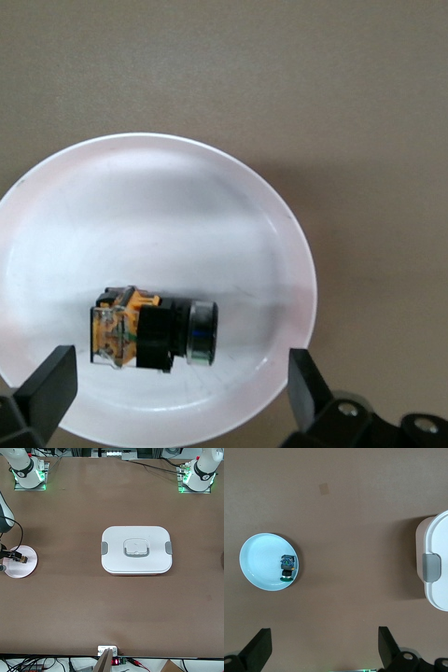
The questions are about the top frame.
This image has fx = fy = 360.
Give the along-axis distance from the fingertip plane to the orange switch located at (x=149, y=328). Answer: Still 2.3 centimetres.
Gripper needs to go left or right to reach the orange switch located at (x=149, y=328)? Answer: I'd say left.
